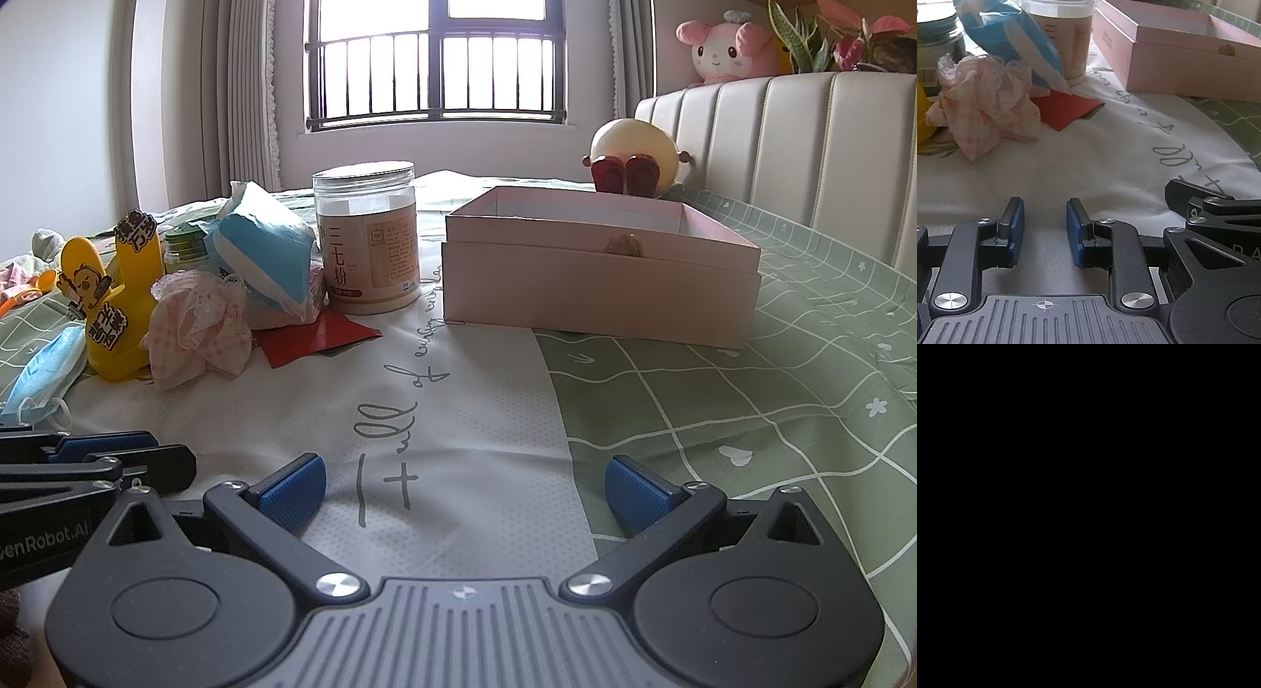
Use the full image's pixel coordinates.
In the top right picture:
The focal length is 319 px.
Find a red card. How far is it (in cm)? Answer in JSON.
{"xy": [1067, 107], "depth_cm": 25.3}
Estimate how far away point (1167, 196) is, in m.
0.168
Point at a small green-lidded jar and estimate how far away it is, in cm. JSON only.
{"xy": [939, 39], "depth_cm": 24.4}
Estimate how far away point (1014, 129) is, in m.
0.208
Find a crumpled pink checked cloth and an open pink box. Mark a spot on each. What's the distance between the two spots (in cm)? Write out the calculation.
Crumpled pink checked cloth: at (987, 103), depth ~ 19.2 cm
Open pink box: at (1182, 52), depth ~ 28.0 cm
Difference across the image ~ 17.9 cm
Depth difference = 28.0 - 19.2 = 8.8 cm
Distance = sqrt(difference across the image**2 + depth difference**2) = sqrt(17.9**2 + 8.8**2) = 19.9 cm
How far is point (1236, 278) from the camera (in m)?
0.061
